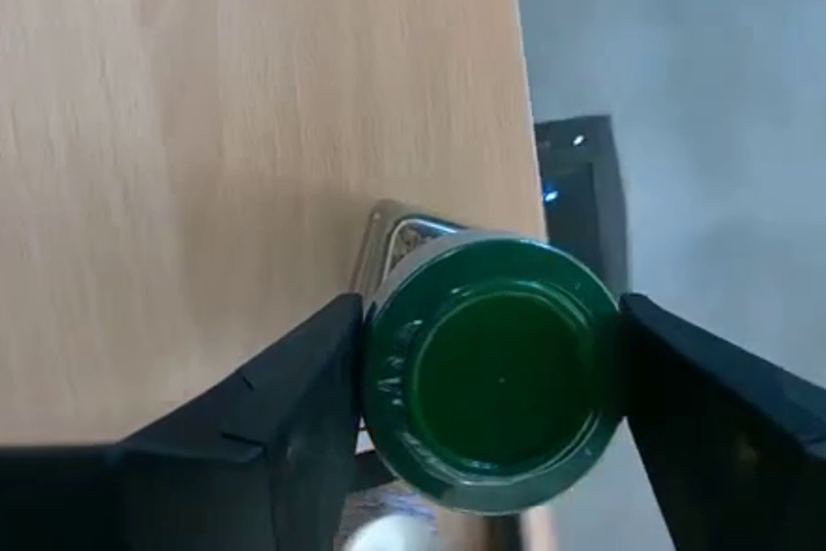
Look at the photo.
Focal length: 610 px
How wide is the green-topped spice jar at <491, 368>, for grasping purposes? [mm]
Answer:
I'd put it at 40 mm.
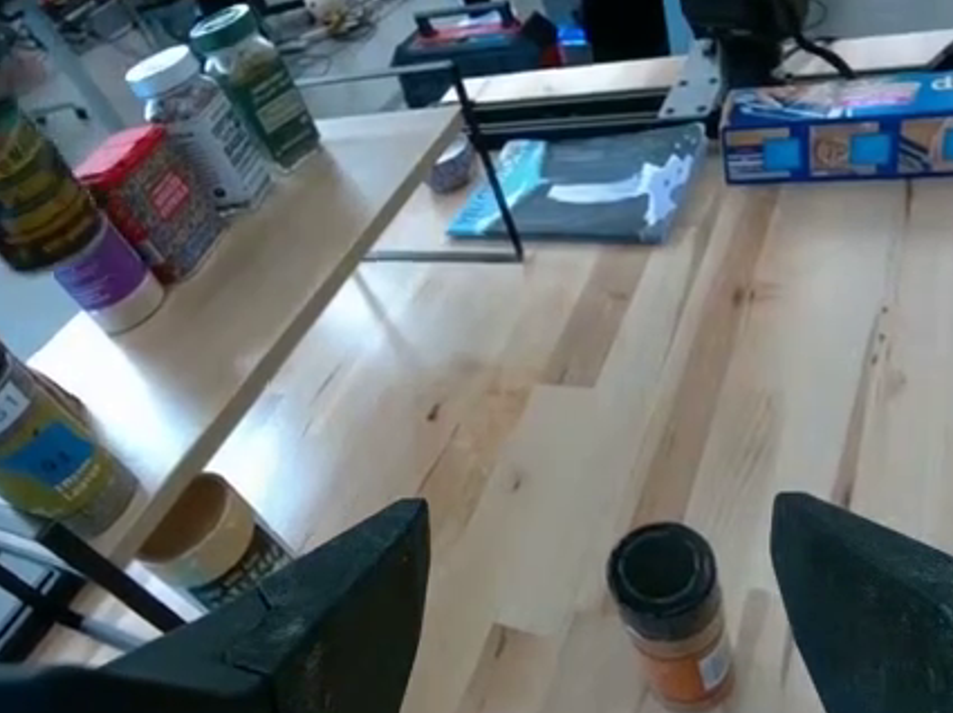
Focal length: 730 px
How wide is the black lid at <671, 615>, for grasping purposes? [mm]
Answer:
I'd put it at 43 mm.
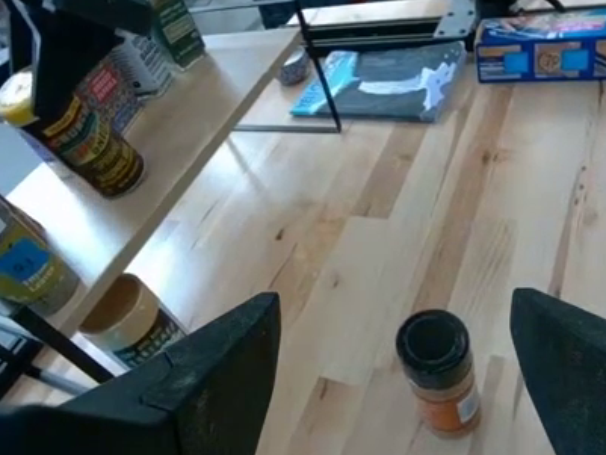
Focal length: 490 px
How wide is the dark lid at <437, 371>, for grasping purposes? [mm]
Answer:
I'd put it at 43 mm.
